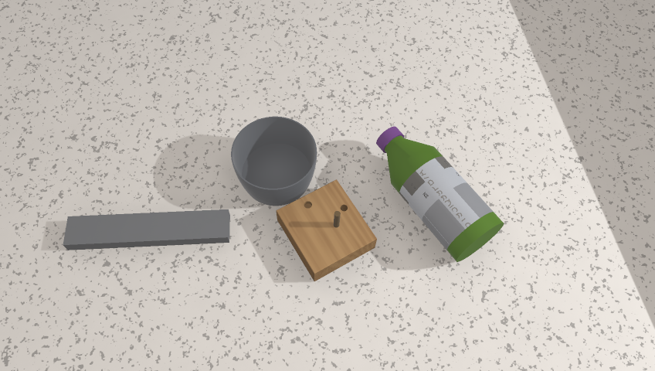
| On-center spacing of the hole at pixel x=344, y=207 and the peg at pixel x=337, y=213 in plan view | 0.022m |
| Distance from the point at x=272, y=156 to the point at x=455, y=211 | 0.222m |
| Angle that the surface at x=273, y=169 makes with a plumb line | 90 deg |
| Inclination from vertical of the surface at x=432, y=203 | 44 deg |
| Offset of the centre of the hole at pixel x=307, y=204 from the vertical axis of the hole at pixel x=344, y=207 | 0.039m |
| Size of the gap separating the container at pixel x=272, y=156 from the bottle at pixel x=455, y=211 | 0.072m |
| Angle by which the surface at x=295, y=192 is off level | 83 deg |
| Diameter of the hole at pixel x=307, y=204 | 0.009m |
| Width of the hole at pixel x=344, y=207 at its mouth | 0.008m |
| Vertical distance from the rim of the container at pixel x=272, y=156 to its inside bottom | 0.045m |
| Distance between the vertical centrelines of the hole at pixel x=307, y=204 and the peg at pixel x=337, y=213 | 0.039m |
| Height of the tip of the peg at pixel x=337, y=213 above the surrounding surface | 0.028m |
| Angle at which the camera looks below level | 62 deg |
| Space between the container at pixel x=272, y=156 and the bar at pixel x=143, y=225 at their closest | 0.029m |
